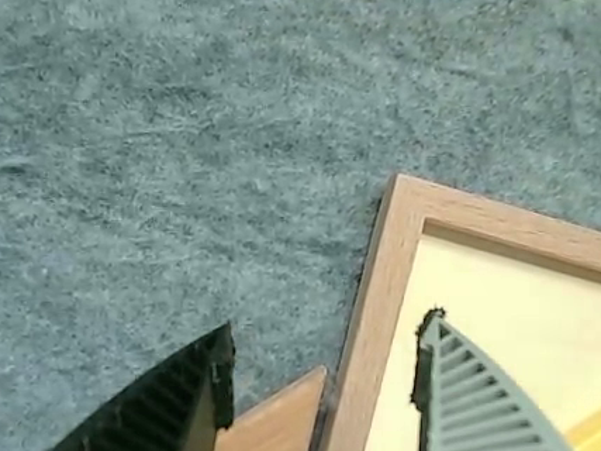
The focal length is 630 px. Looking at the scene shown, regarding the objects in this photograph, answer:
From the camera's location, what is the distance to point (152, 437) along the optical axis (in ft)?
0.32

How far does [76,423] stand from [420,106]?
0.13 m

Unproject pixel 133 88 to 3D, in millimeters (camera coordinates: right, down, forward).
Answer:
(-44, -36, 167)

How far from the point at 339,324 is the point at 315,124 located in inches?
2.17

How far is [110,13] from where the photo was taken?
0.17m

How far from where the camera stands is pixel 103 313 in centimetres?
16.3

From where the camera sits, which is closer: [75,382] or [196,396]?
[196,396]

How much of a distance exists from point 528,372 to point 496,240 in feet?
0.13

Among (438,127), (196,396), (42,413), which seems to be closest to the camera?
(196,396)

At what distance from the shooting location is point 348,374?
165mm

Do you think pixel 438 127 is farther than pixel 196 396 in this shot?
Yes

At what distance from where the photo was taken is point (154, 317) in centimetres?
16.5

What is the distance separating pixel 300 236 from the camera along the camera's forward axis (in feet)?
0.57

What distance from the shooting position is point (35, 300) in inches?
6.33

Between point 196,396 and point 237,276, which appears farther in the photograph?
point 237,276

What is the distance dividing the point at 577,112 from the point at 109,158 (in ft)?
0.43

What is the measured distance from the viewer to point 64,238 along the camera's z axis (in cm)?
16.3

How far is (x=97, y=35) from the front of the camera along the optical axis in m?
0.17

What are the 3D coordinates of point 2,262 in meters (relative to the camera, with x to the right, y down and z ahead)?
(-0.077, 0.010, 0.160)

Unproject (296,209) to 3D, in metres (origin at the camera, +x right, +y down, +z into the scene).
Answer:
(-0.001, -0.004, 0.174)

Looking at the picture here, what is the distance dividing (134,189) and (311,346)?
6.4cm

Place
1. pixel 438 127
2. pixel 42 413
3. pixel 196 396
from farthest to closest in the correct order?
pixel 438 127, pixel 42 413, pixel 196 396

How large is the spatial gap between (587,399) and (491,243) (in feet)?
0.17
